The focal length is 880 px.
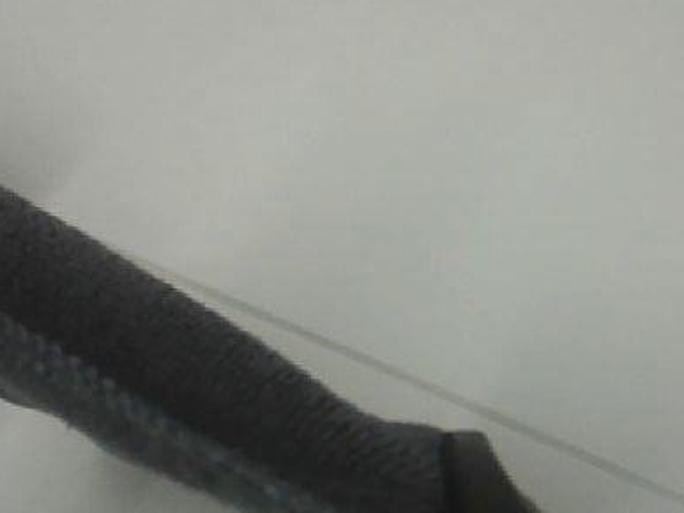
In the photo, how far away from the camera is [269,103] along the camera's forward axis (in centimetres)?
59.5

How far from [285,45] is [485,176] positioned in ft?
0.584

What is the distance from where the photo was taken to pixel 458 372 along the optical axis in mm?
469

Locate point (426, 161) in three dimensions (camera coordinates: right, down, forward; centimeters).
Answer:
(5.4, -6.0, 56.1)

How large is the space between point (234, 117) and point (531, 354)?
252 mm

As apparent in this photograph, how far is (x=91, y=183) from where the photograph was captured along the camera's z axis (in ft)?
1.829

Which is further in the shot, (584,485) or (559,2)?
(559,2)

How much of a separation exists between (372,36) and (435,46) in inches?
1.81

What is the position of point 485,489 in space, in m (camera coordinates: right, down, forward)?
(0.016, 0.026, 0.098)

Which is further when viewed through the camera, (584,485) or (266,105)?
(266,105)

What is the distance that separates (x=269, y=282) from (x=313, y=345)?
0.164ft

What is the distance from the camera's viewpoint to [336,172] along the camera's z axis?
1.831 ft

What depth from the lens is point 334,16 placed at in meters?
0.646

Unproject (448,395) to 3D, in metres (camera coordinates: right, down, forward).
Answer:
(0.056, 0.073, 0.462)

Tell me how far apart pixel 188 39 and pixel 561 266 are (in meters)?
0.307

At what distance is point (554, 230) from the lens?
20.67 inches

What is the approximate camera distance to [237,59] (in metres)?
0.621

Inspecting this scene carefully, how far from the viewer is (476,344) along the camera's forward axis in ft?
1.572

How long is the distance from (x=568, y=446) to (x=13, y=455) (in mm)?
272

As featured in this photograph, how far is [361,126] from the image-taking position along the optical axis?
0.581m
